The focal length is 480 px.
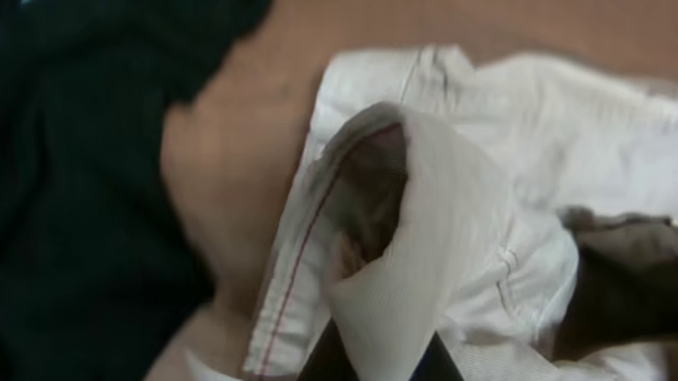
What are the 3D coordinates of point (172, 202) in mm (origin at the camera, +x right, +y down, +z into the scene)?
(-82, 6, 250)

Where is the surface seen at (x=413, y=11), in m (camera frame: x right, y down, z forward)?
(0.043, -0.104, 0.270)

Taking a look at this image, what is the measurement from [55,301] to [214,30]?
0.144 m

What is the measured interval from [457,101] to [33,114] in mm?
206

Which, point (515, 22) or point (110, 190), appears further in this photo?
point (515, 22)

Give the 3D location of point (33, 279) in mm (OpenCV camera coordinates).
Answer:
(-134, 39, 229)

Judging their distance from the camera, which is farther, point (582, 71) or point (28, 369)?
point (582, 71)

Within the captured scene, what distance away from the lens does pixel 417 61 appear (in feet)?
0.868

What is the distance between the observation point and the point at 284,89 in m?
0.261

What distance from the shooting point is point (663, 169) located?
0.843 feet

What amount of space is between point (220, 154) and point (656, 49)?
0.268 meters

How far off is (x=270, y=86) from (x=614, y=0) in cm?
21.8

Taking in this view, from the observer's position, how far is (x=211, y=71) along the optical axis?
25.5 cm

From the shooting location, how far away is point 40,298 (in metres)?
0.229

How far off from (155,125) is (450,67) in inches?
6.21

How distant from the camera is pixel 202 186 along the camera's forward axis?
253 mm

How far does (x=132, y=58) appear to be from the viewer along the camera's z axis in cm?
23.6

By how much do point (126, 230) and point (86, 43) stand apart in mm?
87

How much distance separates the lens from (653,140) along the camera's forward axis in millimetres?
258

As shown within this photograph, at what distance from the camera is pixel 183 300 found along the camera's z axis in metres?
0.237
